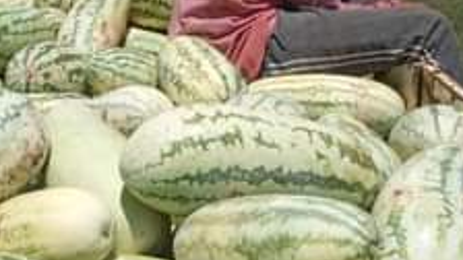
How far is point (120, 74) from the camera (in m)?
3.283
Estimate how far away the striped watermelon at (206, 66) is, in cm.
315.4
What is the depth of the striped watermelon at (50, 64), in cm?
330.3
